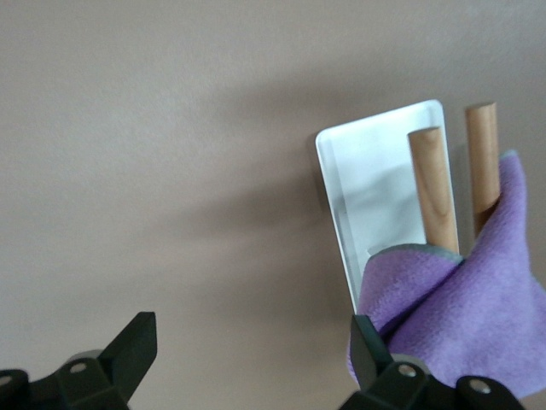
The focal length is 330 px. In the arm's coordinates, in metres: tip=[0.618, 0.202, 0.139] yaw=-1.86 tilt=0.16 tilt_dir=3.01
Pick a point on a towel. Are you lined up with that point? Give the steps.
Towel: pixel (469, 315)
Going straight down, the gripper lands at: (260, 238)
Offset right in the image: about 0.102 m
Offset up in the image: about 0.013 m, ignoring height (the point only appears below the landing spot because of the viewpoint)
Image right, in the arm's axes = (cos(yaw), sin(yaw)) = (cos(-1.86), sin(-1.86)) = (-0.285, -0.958)
Image up, in the arm's axes = (-sin(yaw), cos(yaw)) = (0.958, -0.285)
Move = offset right * image right + offset up * image up = 0.102 * (-0.285, -0.958) + 0.013 * (0.958, -0.285) = (-0.017, -0.101) m
New position = tip + move = (0.618, 0.202) + (-0.017, -0.101) = (0.601, 0.101) m
Length of the move = sqrt((-0.017)^2 + (-0.101)^2) = 0.102 m
Lined up (within 0.02 m)? 0.102 >= 0.02, so no
